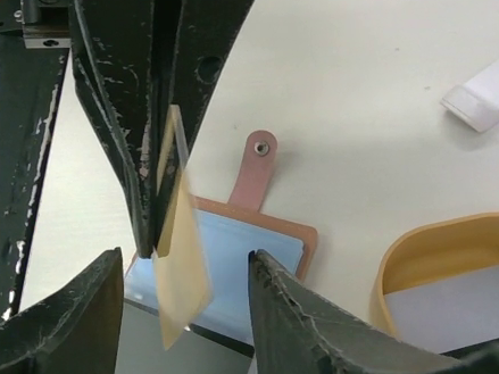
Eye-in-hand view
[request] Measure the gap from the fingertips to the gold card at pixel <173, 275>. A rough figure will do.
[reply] My estimate: 3 centimetres.
